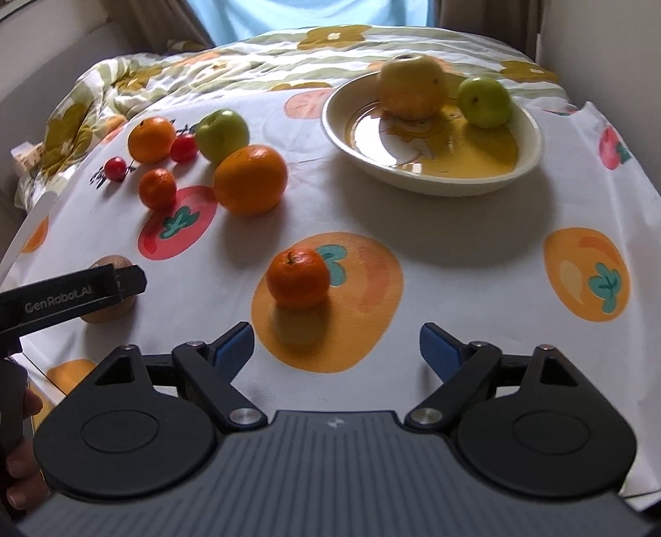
Prompt: How far does the camera sit from the spot at x=458, y=285? Give it in cm.
Response: 18.1

Prompt: How far does the camera sit from the spot at x=181, y=353? Give it in cm.
Response: 8.3

Prompt: How far does the camera sit from the spot at x=250, y=185? Give it in cm.
Response: 20.5

Prompt: How far does the camera sit from the spot at x=290, y=77? Give it in cm.
Response: 79.3

Prompt: How far does the camera sit from the spot at x=227, y=9? Give it in cm.
Response: 119.3

Prompt: How far does the camera sit from the spot at x=286, y=388? Give it in cm.
Response: 15.7

Prompt: Would the spot at x=465, y=306 be more than 28 centimetres from the camera in this shot? Yes or no?
Response: no

Prompt: How distant is the spot at x=286, y=388 from the spot at x=458, y=285? Give it in cm.
Response: 12.0

